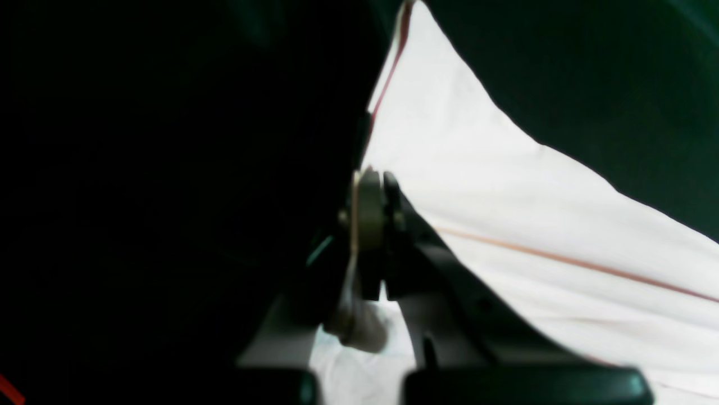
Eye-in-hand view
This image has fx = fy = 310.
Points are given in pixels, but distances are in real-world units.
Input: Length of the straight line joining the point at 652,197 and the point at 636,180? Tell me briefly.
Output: Roughly 1.6 centimeters in a straight line.
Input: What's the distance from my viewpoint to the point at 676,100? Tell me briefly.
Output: 18.5 centimeters.
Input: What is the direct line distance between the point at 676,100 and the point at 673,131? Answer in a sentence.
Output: It's about 1.9 centimeters.
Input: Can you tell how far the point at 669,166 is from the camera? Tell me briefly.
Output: Looks like 18.7 centimeters.
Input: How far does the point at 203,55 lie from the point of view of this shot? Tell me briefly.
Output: Depth: 15.7 centimeters.
